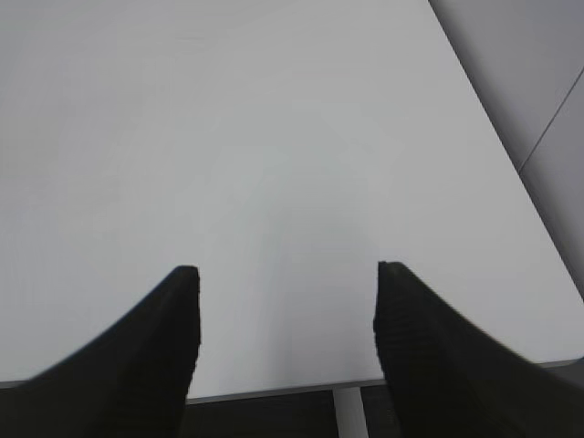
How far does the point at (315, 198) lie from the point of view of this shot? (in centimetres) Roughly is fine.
42 centimetres
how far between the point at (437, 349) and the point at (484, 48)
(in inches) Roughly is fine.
21 inches
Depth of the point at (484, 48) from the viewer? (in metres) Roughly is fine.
0.54 metres
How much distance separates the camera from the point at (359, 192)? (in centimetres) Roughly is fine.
43 centimetres
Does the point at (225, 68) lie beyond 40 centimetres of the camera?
yes
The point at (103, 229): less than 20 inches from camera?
yes
